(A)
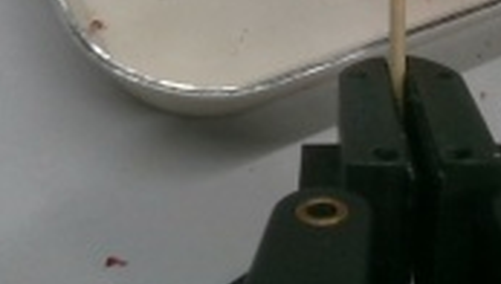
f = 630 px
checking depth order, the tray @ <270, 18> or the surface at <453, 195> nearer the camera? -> the surface at <453, 195>
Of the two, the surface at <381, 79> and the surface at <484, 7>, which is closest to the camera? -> the surface at <381, 79>
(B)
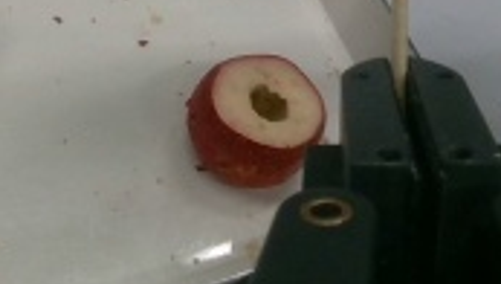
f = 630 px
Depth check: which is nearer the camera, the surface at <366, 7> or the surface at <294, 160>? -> the surface at <294, 160>
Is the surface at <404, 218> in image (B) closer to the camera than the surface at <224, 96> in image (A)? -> yes
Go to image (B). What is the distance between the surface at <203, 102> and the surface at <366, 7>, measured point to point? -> 69 mm
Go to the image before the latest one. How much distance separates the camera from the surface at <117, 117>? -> 137 mm
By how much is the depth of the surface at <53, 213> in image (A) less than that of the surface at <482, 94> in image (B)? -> 79 mm
